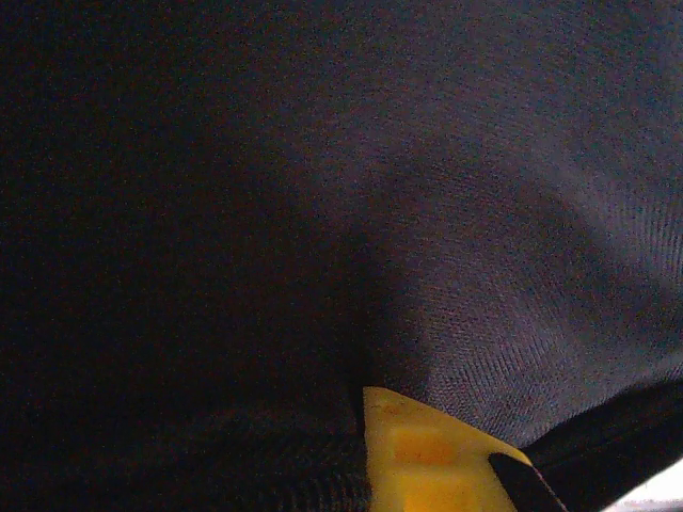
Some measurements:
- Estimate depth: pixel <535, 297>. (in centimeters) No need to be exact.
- Roughly 11 cm from the viewpoint.
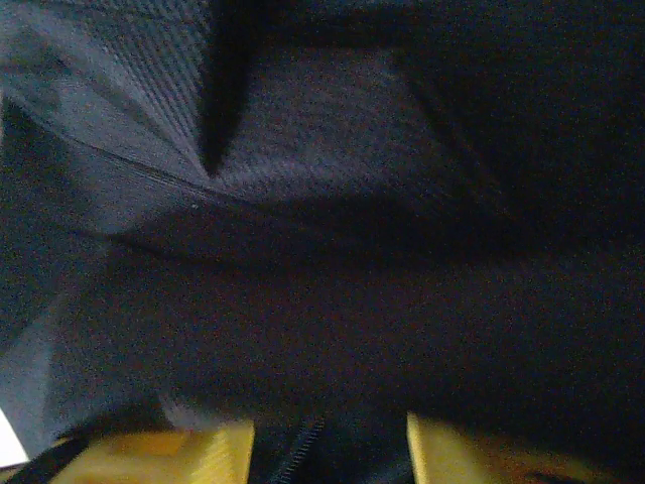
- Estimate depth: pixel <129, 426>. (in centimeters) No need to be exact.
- Roughly 7 cm from the viewpoint.
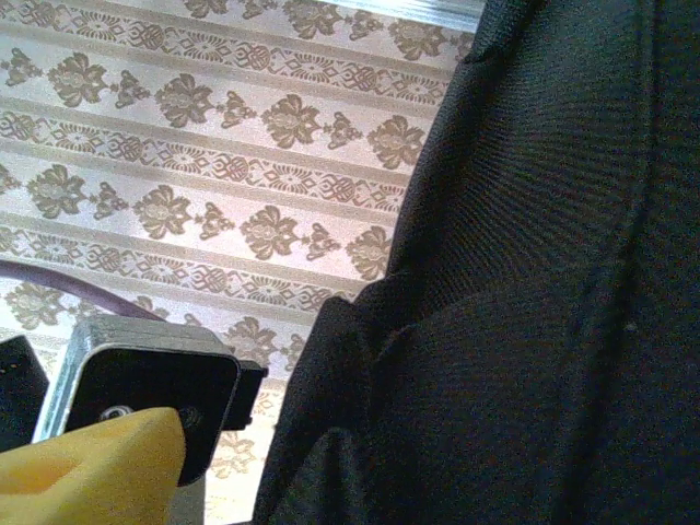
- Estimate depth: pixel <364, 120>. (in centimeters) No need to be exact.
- Roughly 53 cm from the viewpoint.
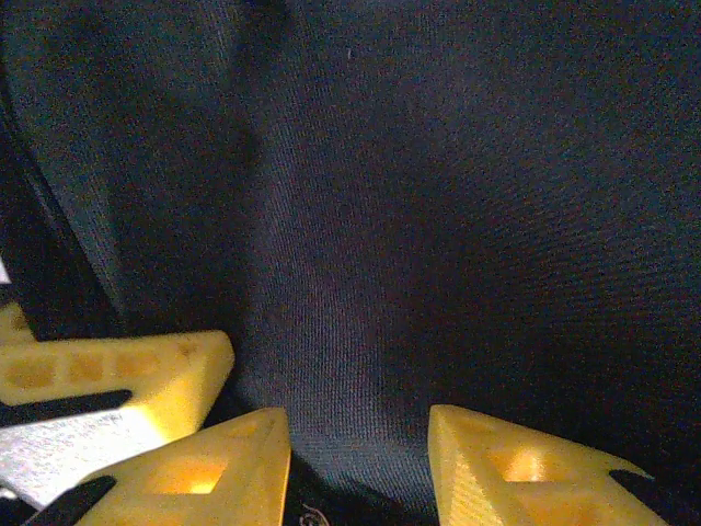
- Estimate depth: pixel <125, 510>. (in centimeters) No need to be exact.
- Roughly 6 cm from the viewpoint.
